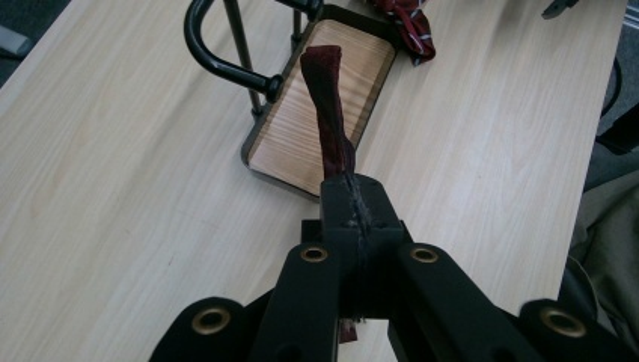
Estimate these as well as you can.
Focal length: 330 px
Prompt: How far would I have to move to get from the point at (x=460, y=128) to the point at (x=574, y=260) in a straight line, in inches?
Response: 8.3in

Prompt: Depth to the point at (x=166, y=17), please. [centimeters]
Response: 37.2cm

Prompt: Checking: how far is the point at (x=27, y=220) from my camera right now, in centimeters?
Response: 30.8cm

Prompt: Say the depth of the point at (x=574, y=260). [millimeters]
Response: 377mm

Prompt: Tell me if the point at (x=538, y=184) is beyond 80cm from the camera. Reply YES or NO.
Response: NO

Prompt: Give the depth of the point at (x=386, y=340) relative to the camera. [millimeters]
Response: 290mm

